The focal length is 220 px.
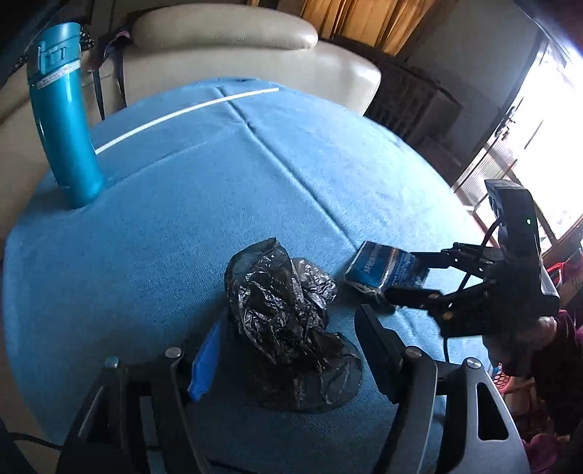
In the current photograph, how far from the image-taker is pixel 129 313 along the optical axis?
133 millimetres

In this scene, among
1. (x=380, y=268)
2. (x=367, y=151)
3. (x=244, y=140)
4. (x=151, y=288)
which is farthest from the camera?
(x=367, y=151)

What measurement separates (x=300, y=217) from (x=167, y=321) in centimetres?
16.3

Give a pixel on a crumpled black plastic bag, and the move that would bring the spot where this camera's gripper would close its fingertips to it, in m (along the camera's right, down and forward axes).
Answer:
[288,321], offset (-0.001, 0.003, -0.016)

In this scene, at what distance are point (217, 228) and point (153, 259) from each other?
6.6 centimetres

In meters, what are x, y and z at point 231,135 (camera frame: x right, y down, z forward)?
(-0.089, -0.171, 0.294)

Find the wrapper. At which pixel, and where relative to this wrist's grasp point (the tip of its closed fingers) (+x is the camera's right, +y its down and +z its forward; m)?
(382, 270), offset (0.084, -0.016, 0.062)

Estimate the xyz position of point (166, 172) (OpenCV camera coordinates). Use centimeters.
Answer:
(-14.6, -9.1, 22.0)

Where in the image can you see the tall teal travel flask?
[62,120]

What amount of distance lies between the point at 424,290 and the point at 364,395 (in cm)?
10.0

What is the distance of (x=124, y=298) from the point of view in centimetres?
13.8

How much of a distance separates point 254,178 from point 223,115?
7.58 inches

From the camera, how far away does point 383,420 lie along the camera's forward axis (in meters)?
0.136

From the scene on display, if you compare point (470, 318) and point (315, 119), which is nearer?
point (470, 318)

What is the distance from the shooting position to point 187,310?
15.0 cm

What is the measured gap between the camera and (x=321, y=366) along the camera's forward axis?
0.105m

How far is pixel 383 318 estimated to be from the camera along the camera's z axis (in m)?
0.193

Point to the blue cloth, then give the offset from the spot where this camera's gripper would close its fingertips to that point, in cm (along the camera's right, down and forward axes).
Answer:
(218,204), offset (-7.3, -8.1, 8.4)

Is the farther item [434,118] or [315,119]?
[434,118]

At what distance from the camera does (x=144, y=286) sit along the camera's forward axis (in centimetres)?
14.9

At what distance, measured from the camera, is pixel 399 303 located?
0.575ft
